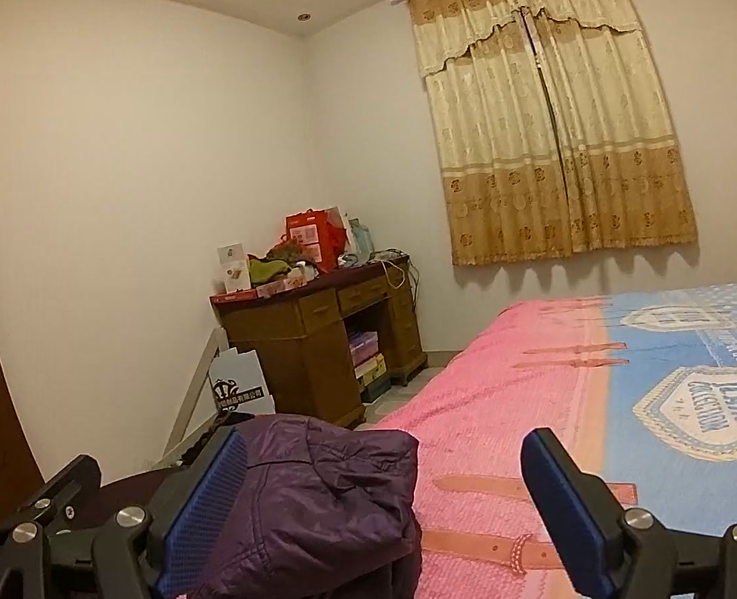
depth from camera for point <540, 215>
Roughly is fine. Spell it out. seven feet
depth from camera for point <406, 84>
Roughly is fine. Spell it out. eight feet
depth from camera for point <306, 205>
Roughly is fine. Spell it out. eight feet
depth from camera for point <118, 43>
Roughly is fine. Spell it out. five feet
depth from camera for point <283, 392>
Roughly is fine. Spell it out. six feet
